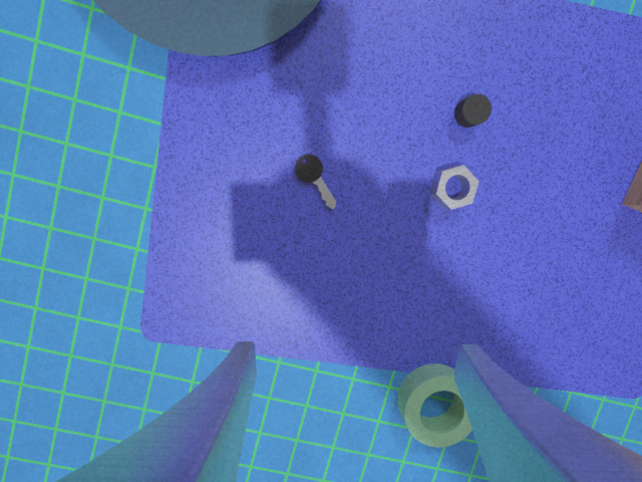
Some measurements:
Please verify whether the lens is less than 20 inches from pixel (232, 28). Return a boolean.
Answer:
true
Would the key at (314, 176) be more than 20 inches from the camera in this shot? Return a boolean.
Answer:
false
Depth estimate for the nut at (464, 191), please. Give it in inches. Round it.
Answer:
about 10 inches
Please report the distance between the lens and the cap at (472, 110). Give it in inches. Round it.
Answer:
about 10 inches
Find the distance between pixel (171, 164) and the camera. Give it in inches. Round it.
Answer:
about 10 inches
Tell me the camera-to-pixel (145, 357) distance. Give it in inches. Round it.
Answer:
about 11 inches
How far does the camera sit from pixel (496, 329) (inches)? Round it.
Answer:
about 11 inches
